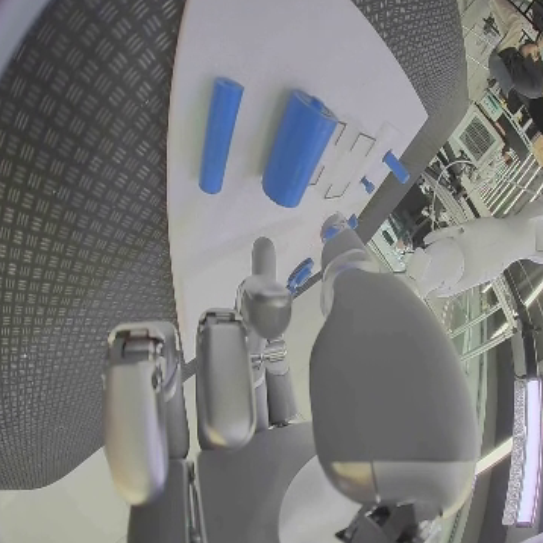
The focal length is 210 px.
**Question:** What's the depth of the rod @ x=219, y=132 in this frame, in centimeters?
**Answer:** 9.6 centimeters, roughly.

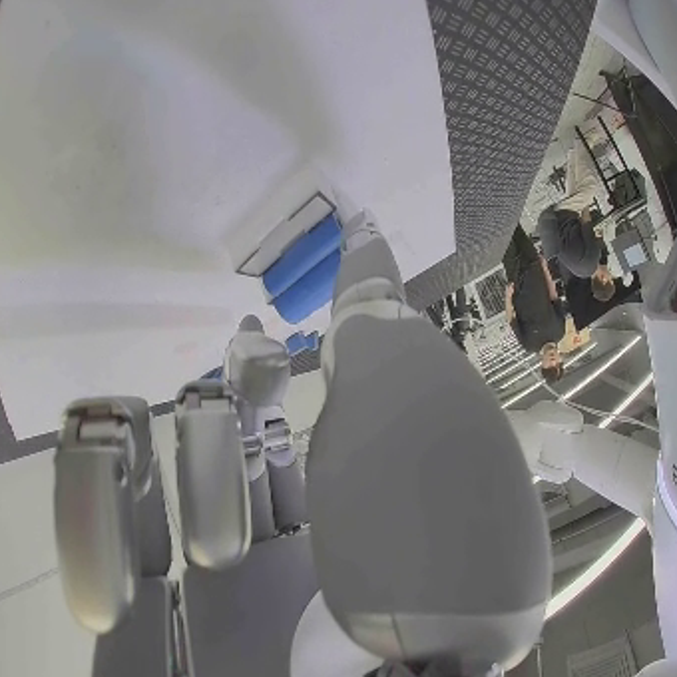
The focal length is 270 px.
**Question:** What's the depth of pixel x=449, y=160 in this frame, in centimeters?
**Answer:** 15.5 centimeters, roughly.

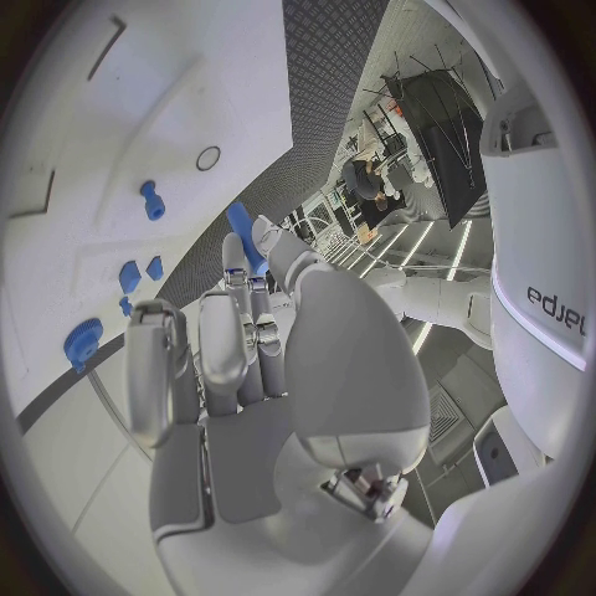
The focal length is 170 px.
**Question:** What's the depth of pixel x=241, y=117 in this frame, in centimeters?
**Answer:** 9.9 centimeters, roughly.

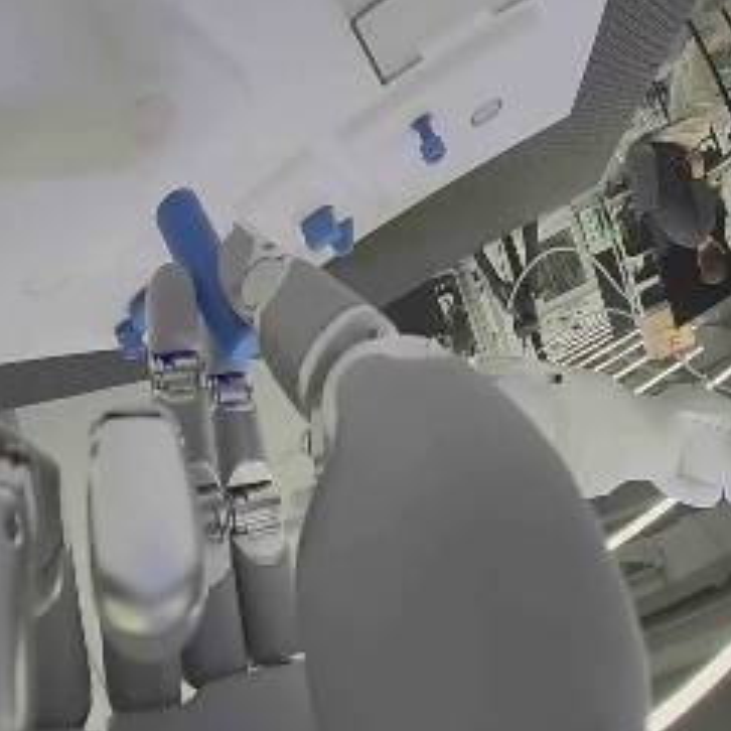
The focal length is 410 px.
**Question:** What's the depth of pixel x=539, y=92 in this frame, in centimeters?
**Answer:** 24.7 centimeters, roughly.

